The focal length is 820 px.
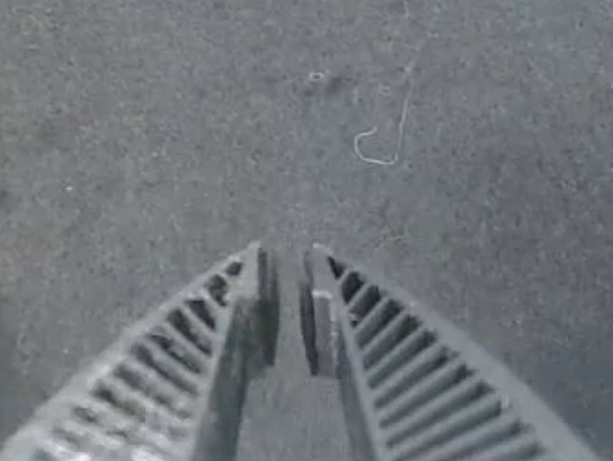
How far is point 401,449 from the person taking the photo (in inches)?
3.79

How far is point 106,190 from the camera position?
197 mm

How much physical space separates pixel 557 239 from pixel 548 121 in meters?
0.03

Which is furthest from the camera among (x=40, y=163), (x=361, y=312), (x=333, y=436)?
(x=40, y=163)

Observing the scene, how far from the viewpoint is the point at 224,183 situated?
0.19m

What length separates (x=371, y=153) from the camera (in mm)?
187

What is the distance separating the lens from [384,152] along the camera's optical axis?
0.613ft

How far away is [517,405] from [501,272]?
3.18 inches

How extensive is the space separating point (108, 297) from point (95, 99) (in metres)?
0.05

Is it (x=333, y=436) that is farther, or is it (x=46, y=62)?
(x=46, y=62)

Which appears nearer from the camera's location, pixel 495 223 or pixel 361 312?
pixel 361 312

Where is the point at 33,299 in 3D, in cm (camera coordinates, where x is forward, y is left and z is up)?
(19.4, 6.2, -1.5)

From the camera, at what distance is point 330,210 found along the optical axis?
0.611 ft

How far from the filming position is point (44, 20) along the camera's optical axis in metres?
0.21

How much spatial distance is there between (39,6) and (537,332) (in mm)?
146

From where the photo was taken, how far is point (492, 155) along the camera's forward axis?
182 mm

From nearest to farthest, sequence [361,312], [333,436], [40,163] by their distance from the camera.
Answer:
1. [361,312]
2. [333,436]
3. [40,163]

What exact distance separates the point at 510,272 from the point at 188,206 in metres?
0.07

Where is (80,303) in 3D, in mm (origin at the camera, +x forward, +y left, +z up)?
(192, 51, -16)

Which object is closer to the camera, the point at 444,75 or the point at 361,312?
the point at 361,312

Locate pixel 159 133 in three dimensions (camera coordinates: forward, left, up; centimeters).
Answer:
(19.8, 3.5, 2.3)

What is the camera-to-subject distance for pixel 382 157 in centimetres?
18.7

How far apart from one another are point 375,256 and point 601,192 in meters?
0.05
